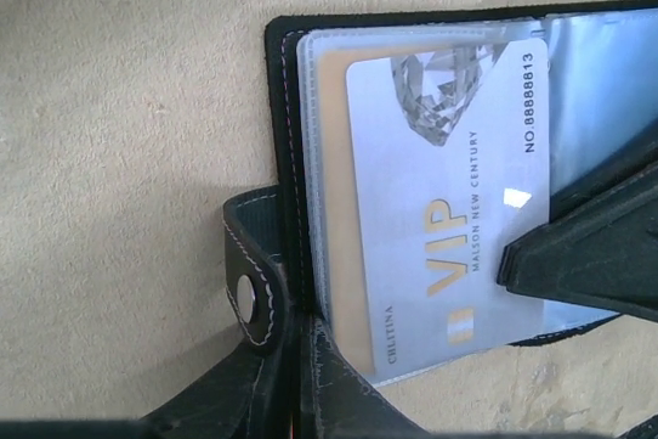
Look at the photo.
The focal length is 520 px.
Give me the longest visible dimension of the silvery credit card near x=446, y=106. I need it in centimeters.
Roughly 8.5 centimetres.
